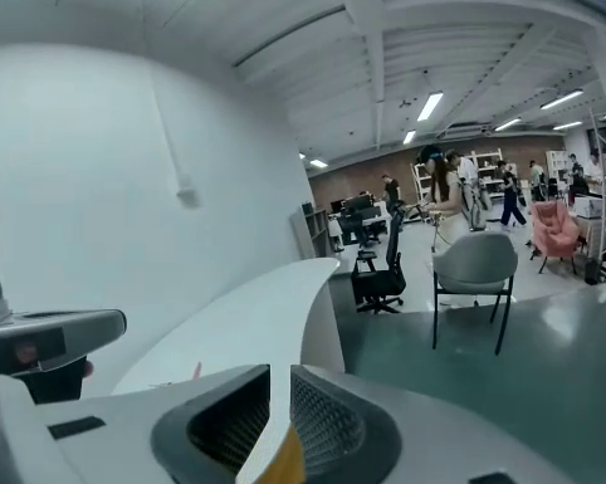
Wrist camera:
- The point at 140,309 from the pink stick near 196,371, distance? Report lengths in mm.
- 374 millimetres
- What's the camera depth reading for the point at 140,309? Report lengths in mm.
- 518 millimetres
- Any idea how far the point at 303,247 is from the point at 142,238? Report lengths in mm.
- 1363 millimetres
